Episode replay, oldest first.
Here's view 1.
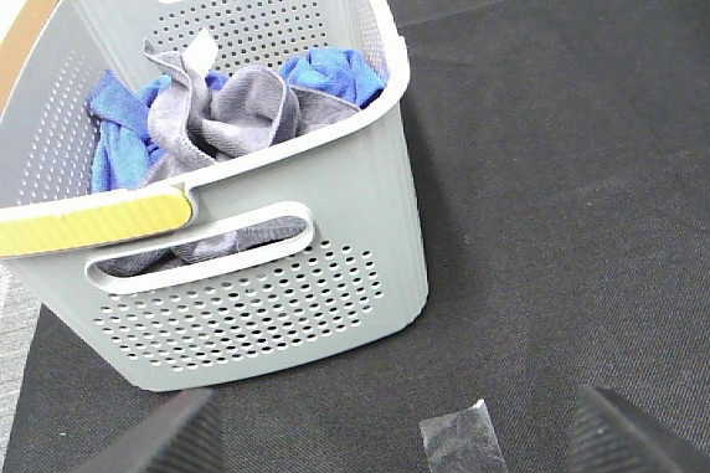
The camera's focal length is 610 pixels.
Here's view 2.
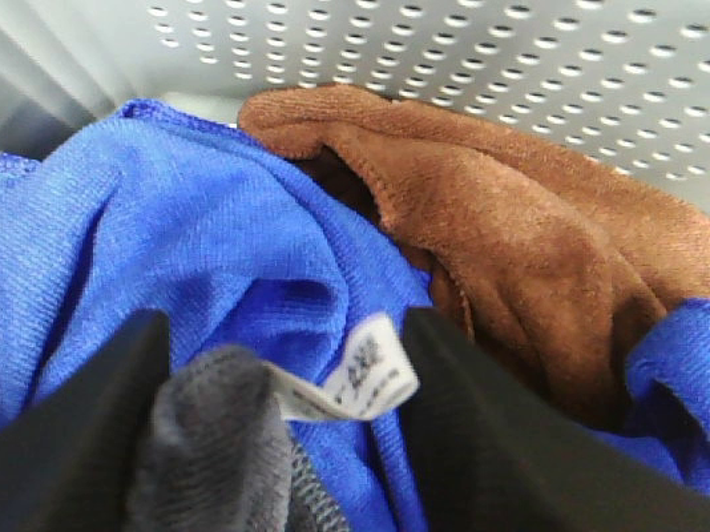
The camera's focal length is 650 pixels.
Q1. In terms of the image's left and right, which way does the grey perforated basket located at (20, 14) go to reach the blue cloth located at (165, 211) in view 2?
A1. right

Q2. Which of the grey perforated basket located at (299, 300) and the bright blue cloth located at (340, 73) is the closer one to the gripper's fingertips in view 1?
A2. the grey perforated basket

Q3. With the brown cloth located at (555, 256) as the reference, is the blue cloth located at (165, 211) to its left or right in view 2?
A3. left

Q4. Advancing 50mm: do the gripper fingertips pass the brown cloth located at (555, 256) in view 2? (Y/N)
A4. N

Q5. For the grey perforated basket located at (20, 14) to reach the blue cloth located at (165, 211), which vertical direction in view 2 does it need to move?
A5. down

